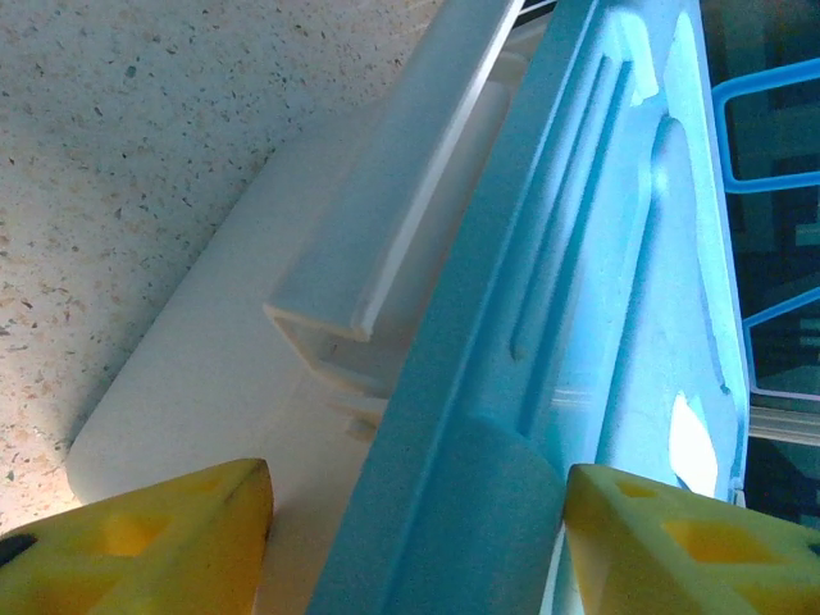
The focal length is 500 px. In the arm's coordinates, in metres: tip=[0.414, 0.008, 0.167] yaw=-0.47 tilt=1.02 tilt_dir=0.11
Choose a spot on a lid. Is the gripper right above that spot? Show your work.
Lid: at (602, 256)
Going straight down, the gripper lands at: (189, 428)
Error right in the picture: about 0.030 m
Error up in the picture: about 0.045 m
Picture right, in the arm's axes = (cos(yaw), sin(yaw)) = (cos(-0.47), sin(-0.47)) = (0.892, -0.453)
Picture up, in the arm's axes = (-sin(yaw), cos(yaw)) = (0.453, 0.892)
Move = error right * picture right + error up * picture up = 0.030 * (0.892, -0.453) + 0.045 * (0.453, 0.892) = (0.047, 0.027) m
Target = tip + move = (0.414, 0.008) + (0.047, 0.027) = (0.461, 0.035) m
Distance to move = sqrt(0.047^2 + 0.027^2) = 0.054 m
Lined up (within 0.02 m)? 0.054 >= 0.02, so no
